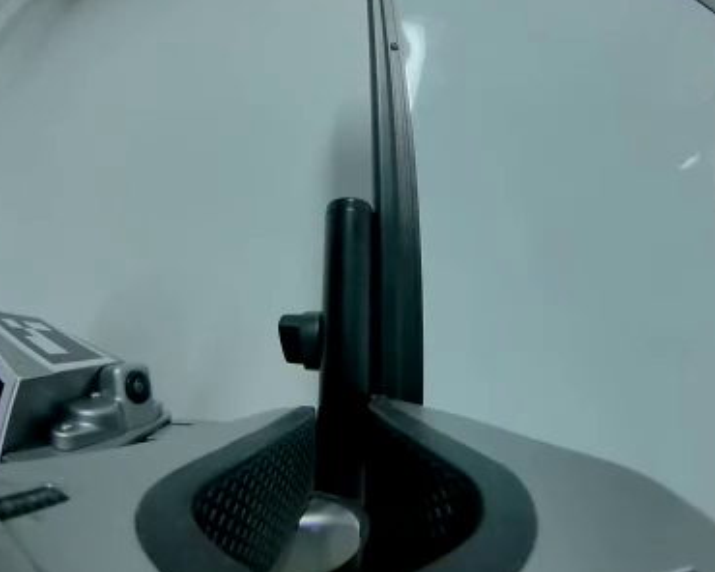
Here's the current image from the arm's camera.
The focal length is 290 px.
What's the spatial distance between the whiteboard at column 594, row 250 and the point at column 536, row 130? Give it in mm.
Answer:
234
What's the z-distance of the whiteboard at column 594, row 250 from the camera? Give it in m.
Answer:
0.402
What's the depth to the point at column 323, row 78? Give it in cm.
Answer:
47.2
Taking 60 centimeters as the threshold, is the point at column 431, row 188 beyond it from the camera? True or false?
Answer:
false
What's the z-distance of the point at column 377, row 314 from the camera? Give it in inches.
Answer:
4.7
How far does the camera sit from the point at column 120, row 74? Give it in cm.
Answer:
49.1
